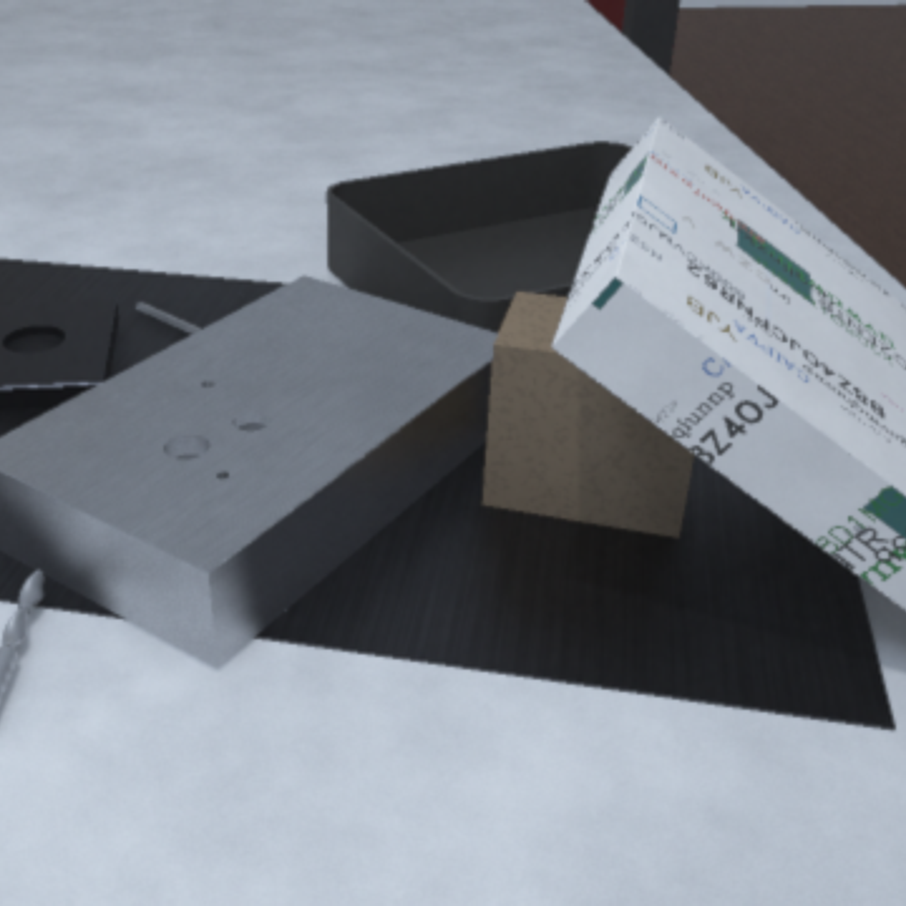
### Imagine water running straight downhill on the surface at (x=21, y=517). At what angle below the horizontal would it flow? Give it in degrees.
90

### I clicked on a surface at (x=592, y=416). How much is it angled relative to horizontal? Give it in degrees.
90

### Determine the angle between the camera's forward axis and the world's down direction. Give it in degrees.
58

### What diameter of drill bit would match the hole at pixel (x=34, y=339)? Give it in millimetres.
27

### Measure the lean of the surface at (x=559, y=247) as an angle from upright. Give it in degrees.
90

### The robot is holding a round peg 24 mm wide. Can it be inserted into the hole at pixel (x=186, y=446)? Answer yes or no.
no

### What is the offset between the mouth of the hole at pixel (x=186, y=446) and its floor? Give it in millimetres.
8

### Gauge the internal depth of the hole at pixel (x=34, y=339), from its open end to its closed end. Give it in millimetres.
4

